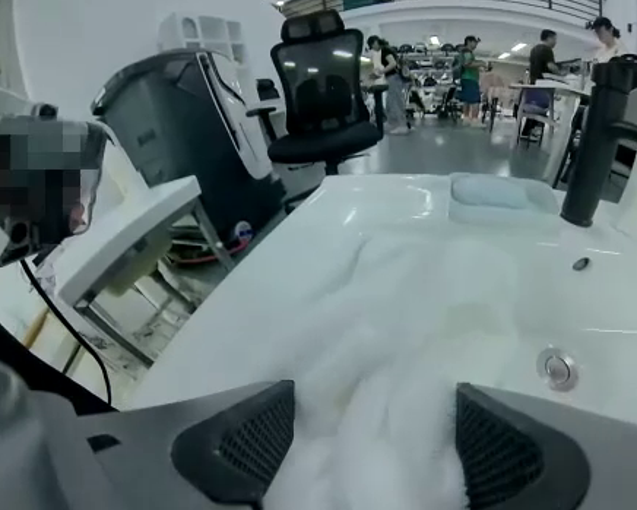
What's the depth to the point at 278,351, in centimeters? -> 13.9 centimetres
Which of the point at 360,130 and the point at 482,135 is at the greater distance from the camera? -> the point at 482,135
Is the distance from the camera to the point at 456,167 smaller than the distance from the camera to the point at 322,215? Return a boolean. -> false
Could you estimate how far the point at 250,311 is from the camera, in centimeters? -> 17.5 centimetres
Does the point at 238,306 fall at a range of less than 39 centimetres from the camera? Return a boolean. -> true
